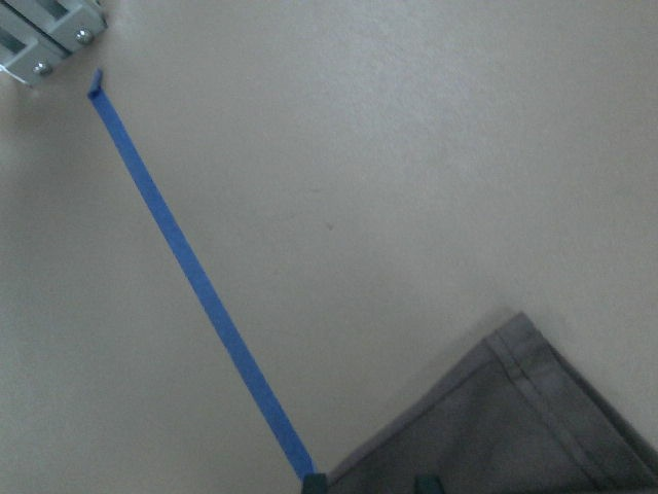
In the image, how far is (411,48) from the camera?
0.252 metres

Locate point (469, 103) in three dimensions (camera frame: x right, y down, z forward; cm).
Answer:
(7.0, -7.1, 23.9)

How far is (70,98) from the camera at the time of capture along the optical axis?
29.6cm

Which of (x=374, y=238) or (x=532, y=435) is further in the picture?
(x=374, y=238)

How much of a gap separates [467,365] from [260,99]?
176 mm

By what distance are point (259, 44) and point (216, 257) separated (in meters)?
0.125

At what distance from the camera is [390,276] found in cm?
23.0

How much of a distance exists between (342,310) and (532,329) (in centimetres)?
8.6

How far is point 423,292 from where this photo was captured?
0.738 ft

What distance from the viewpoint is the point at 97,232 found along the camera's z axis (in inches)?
10.73

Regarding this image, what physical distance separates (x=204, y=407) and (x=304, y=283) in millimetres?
80

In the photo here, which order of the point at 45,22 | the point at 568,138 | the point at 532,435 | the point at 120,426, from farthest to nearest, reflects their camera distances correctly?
the point at 45,22 → the point at 120,426 → the point at 568,138 → the point at 532,435

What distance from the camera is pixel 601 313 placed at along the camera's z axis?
0.206m

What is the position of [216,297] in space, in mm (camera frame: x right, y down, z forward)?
(-59, 27, 248)

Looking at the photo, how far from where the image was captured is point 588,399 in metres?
0.198

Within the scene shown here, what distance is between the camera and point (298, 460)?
0.731ft

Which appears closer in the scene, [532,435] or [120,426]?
[532,435]

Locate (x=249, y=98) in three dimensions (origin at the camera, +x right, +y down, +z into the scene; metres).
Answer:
(-0.045, -0.083, 0.267)

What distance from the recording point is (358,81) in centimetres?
25.5

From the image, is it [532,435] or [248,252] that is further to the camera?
[248,252]

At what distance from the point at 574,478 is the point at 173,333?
0.197 metres

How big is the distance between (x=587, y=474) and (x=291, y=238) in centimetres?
16.7

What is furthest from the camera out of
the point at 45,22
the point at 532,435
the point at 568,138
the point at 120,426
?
the point at 45,22
